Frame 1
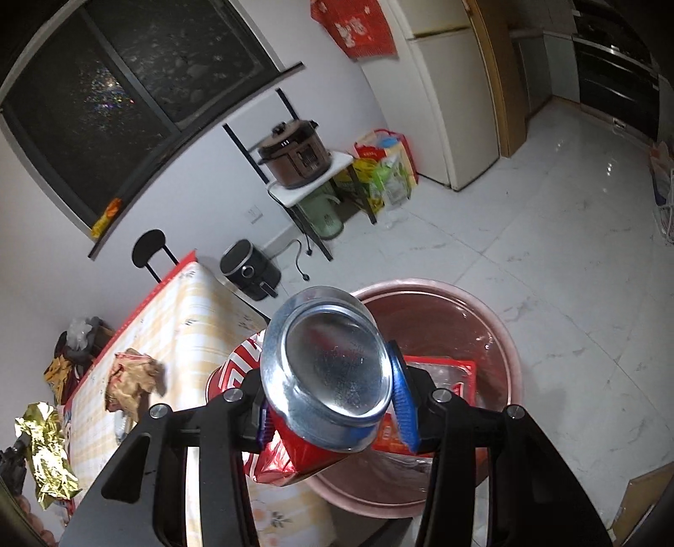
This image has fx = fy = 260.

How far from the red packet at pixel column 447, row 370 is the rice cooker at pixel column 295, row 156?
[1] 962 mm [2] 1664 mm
1
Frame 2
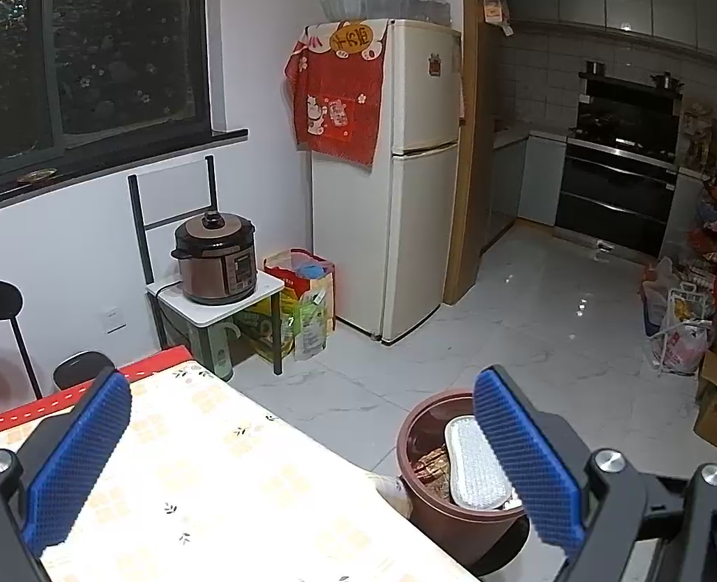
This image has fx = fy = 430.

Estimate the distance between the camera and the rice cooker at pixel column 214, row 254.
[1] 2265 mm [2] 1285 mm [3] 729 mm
2
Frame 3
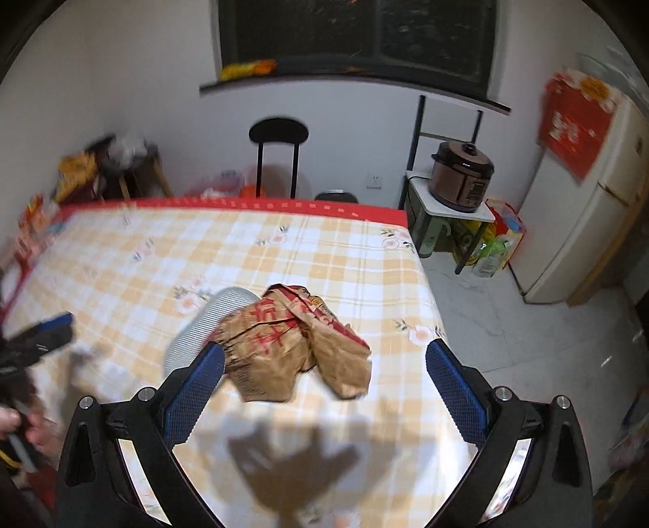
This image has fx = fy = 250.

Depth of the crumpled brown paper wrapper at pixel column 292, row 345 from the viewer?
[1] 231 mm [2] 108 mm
1
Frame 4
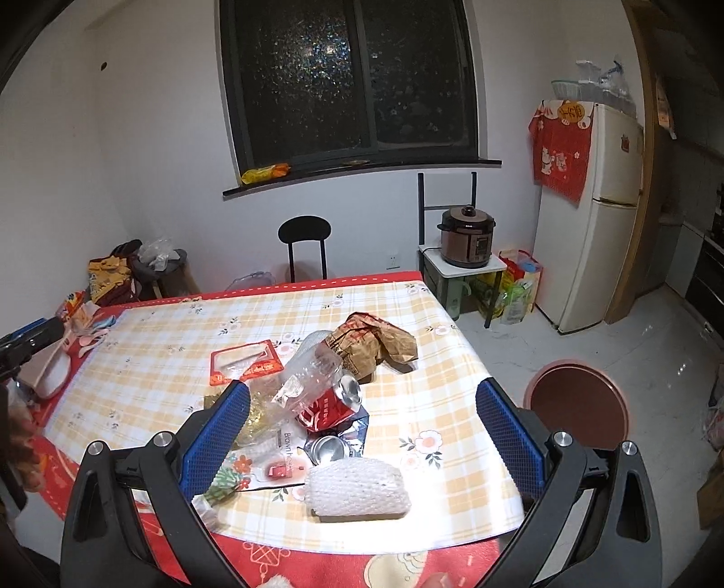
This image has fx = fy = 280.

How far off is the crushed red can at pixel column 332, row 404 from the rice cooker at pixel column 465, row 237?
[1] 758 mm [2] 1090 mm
2
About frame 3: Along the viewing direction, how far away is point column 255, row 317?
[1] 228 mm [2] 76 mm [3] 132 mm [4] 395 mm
1
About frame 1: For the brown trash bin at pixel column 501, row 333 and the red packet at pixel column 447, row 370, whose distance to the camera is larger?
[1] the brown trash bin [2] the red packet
2
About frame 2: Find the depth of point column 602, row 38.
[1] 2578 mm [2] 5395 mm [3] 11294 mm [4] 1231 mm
1
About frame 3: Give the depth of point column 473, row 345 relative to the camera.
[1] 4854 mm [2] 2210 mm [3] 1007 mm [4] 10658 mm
3
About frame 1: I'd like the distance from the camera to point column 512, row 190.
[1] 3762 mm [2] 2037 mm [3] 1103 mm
3
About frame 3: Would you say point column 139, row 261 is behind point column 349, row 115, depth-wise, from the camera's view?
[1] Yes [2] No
2
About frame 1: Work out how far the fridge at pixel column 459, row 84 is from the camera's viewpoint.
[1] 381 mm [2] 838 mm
2
